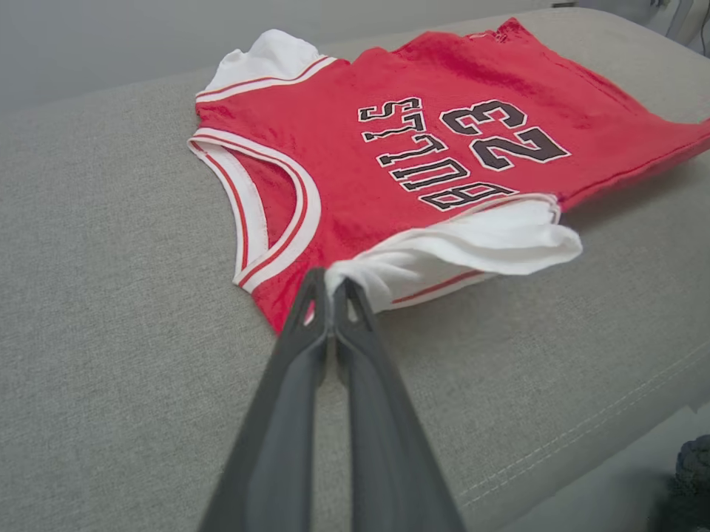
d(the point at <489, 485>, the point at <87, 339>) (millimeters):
248
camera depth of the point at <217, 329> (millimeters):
218
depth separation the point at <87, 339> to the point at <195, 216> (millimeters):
55
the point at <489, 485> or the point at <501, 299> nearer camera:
point at <489, 485>
